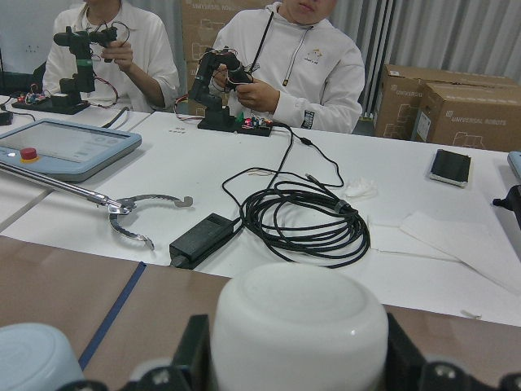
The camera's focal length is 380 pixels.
The distance from the camera to the white cup at (299, 327) is 10.5 cm.
As shown by the wrist cam, the gripper reaches the white cup at (299, 327) in aim by moving up.
